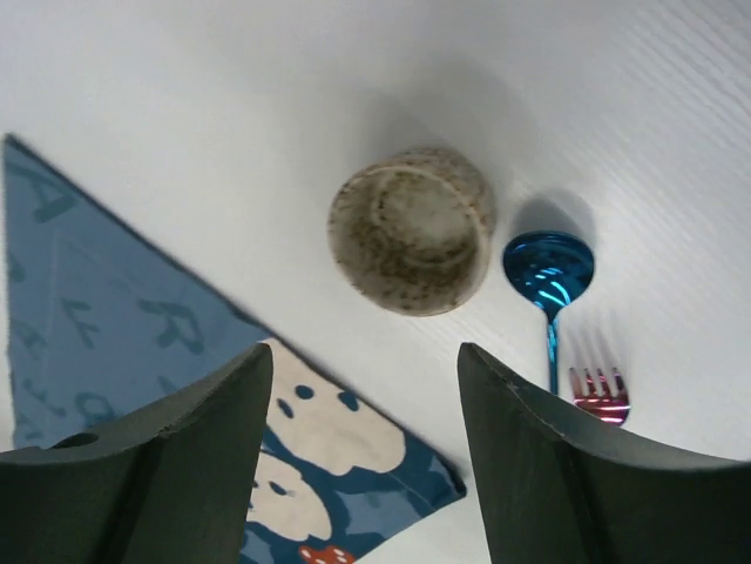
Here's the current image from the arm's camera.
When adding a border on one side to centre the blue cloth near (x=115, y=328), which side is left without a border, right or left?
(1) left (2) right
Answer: 2
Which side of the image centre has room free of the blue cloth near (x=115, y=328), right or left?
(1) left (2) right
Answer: 2
